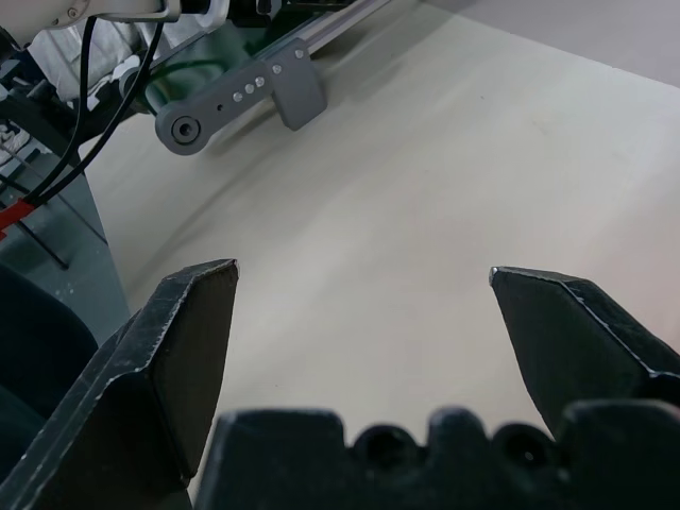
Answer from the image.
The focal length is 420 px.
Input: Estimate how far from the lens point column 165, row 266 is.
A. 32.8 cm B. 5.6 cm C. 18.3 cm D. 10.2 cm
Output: A
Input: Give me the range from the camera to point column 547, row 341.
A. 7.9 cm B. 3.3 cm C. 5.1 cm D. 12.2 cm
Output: A
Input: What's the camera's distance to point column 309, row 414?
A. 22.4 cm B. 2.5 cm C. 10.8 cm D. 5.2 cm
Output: D
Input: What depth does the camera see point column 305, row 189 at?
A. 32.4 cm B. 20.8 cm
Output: A
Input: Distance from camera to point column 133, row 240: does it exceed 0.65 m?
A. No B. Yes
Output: A
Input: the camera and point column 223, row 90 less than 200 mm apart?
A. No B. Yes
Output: A
